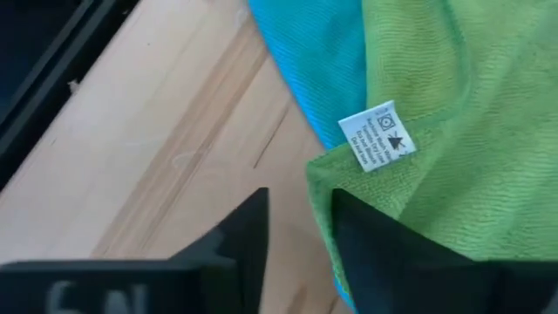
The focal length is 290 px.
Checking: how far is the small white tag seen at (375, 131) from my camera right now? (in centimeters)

~13 centimeters.

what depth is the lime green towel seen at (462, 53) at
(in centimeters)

~14 centimeters.

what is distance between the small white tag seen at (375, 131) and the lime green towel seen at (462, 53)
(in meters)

~0.06 meters.

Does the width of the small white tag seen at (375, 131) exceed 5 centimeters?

No.

